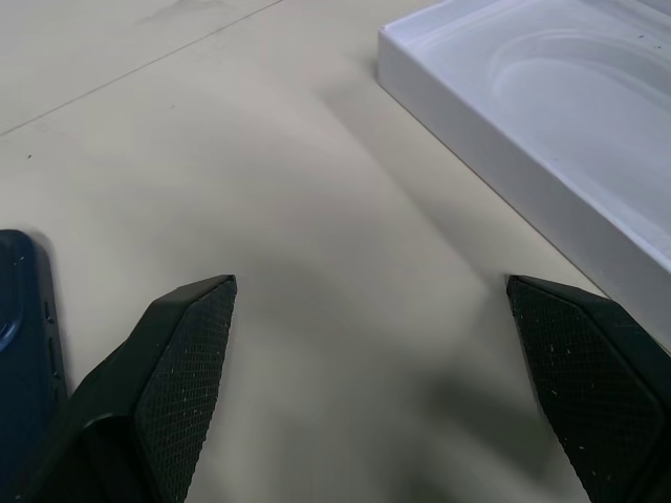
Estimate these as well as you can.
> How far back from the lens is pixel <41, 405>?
0.090 m
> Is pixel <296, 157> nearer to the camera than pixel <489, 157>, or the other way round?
pixel <489, 157>
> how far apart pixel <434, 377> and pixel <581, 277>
0.047 m
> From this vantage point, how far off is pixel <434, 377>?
0.094 m
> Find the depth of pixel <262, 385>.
0.096 m
